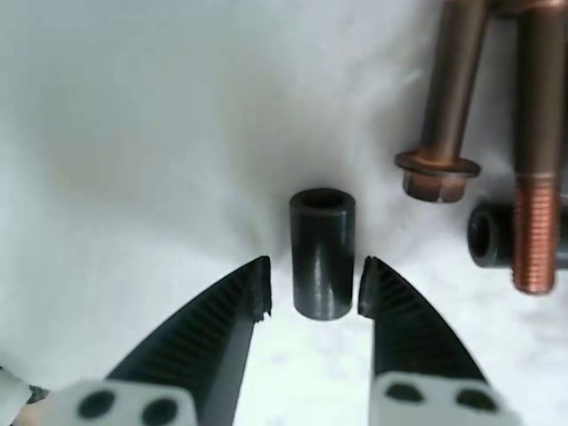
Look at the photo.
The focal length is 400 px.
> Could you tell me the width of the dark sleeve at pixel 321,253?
Approximately 0.019 m.
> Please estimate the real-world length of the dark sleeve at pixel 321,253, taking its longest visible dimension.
Probably 0.042 m.
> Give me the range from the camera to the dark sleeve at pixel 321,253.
Around 0.119 m.
